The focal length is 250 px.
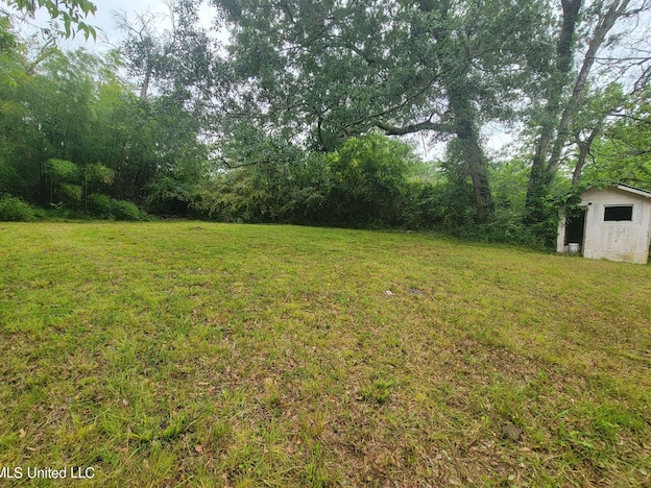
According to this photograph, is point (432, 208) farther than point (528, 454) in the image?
Yes

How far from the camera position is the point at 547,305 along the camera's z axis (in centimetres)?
277

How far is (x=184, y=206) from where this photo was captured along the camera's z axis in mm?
9898

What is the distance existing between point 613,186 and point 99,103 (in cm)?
1281

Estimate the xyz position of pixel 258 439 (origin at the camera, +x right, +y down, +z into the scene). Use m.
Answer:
(-0.31, 0.91, 1.16)

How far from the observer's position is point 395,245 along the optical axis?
582 cm

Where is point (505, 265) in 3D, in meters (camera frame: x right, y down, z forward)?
(3.23, 0.39, 4.45)

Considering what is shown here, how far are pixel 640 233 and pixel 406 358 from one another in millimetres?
7517

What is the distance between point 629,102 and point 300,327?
8.94m

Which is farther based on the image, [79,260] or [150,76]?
[150,76]

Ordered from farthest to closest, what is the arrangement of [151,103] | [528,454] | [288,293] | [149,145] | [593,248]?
[149,145]
[593,248]
[151,103]
[288,293]
[528,454]

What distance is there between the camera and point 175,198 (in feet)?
31.0

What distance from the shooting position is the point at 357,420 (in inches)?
50.7

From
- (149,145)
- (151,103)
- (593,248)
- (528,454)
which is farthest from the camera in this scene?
(149,145)

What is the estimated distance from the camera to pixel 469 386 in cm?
154

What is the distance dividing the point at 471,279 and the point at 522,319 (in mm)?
1140

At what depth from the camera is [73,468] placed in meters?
0.98

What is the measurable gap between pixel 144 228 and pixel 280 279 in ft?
15.6

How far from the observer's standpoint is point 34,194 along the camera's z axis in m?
6.66

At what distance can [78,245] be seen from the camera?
12.4 feet

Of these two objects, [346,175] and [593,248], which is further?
[346,175]

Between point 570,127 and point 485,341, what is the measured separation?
23.3 ft

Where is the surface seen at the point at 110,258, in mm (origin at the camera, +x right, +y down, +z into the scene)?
(-2841, 192, 3307)
